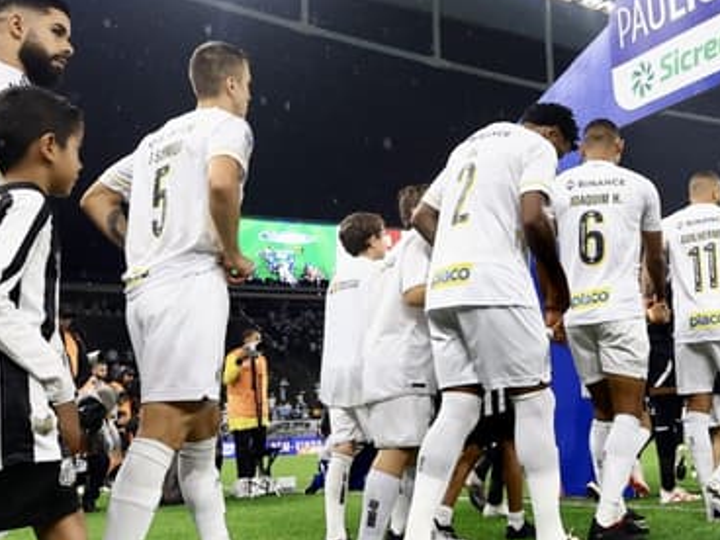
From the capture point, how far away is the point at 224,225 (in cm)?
346

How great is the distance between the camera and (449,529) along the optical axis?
4861 mm

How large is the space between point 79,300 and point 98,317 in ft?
2.84

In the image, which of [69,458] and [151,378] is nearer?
[69,458]

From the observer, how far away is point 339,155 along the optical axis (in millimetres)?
27619

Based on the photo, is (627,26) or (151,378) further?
(627,26)

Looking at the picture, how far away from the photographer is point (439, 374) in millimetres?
3954

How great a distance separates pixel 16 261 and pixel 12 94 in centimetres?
49

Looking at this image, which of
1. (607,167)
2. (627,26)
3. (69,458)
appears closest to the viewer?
(69,458)

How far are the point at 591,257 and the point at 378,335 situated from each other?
1.22 metres

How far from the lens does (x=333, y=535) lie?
4.93m

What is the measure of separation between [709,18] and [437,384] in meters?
4.30

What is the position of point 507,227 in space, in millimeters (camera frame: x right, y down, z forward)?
(657, -186, 3907)

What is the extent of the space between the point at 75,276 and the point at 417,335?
25072 millimetres

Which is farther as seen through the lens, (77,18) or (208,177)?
(77,18)

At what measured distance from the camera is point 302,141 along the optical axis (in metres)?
26.9

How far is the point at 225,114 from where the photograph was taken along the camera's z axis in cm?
378

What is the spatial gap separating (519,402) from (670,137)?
25.3 m

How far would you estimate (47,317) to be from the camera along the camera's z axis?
265cm

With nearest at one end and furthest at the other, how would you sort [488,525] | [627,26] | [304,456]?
[488,525] < [627,26] < [304,456]

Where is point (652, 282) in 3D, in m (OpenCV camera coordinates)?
(1.56, 0.07, 4.61)

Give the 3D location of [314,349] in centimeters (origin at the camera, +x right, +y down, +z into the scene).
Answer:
(-147, 274, 3179)

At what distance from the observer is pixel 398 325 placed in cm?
470
